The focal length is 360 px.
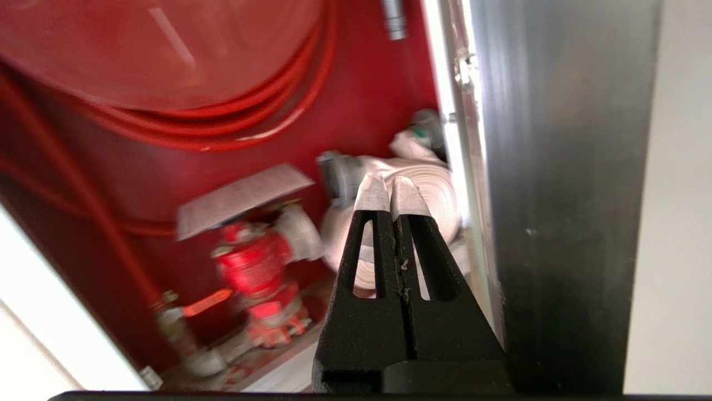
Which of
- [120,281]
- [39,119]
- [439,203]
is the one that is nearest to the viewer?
[39,119]

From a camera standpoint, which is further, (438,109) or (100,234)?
(438,109)

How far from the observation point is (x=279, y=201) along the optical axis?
0.66 m

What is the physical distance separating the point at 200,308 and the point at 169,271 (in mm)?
119

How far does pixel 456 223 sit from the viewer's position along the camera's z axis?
74.4cm

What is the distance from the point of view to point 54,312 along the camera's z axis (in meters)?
0.41

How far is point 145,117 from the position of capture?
49.3 cm

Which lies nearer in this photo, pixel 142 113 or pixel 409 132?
pixel 142 113

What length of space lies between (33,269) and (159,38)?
0.942 ft

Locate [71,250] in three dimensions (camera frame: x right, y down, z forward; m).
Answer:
(-0.414, 0.078, 0.525)

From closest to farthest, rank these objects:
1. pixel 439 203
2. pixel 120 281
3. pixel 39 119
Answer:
pixel 39 119, pixel 120 281, pixel 439 203

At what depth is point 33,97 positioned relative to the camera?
44.2 centimetres

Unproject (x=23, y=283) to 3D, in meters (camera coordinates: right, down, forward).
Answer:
(-0.358, 0.094, 0.390)

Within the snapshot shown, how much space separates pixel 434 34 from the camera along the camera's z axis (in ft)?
1.88

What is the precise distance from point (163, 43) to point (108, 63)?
0.06 meters

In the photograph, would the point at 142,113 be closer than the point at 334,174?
Yes

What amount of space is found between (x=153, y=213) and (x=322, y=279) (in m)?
0.35

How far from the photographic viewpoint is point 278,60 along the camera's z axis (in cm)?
48.0

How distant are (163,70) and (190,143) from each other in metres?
0.13

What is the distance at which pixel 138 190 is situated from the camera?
1.871 feet

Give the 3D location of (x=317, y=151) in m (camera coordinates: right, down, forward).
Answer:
(-0.074, -0.088, 0.697)

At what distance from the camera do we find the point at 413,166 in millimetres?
676

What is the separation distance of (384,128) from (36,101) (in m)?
0.55
